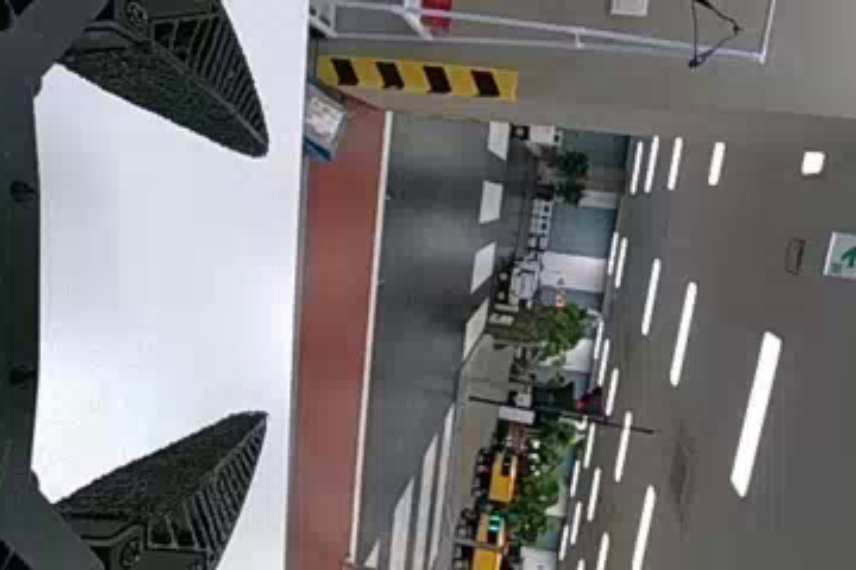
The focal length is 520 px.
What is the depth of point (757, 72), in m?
1.74
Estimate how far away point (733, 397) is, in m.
4.35
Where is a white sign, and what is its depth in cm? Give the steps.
Location: (854, 248)
Opposite edges: (849, 279), (855, 237)
Size in pixels = √((855 - 849)² + (279 - 237)²) = 42 px
Real size ≈ 21.6 cm
Distance = focal length · real size / size in pixels = 520 · 21.6 / 42 = 267.4 cm
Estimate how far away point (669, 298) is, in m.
7.20
